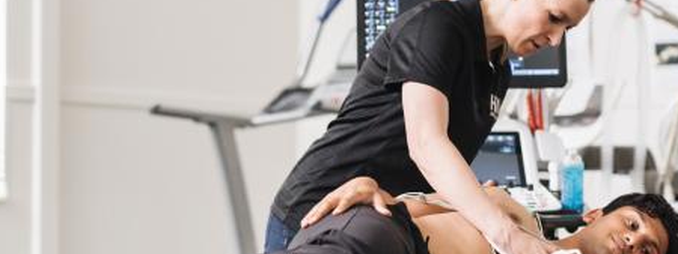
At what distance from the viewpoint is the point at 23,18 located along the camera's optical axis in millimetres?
3952

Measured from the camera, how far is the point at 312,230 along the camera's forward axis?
71.5 inches

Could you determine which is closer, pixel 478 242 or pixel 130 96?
pixel 478 242

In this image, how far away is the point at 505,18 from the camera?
6.30 feet

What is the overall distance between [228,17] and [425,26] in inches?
116

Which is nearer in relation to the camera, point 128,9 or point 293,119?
point 293,119

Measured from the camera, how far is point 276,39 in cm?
493

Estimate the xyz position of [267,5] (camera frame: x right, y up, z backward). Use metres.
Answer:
(-0.30, 0.51, -4.87)

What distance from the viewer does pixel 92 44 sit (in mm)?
4202

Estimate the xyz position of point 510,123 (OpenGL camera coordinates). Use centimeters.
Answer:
(42, 1, -290)

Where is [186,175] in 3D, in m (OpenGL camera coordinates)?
(-0.59, -0.19, -4.55)

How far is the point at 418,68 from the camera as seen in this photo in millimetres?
1826

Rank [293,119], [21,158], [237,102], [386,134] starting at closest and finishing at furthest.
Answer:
[386,134]
[293,119]
[21,158]
[237,102]

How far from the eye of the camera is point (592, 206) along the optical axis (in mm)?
3935

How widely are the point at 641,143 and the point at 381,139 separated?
2.11 meters

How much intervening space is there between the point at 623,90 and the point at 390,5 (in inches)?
57.0

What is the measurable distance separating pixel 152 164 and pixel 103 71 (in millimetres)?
416

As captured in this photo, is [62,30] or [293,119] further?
[62,30]

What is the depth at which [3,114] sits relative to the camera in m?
3.90

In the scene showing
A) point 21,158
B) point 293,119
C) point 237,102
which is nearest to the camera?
point 293,119

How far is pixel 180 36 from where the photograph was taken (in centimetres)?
452

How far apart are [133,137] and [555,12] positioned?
2736mm

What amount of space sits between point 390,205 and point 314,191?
19cm
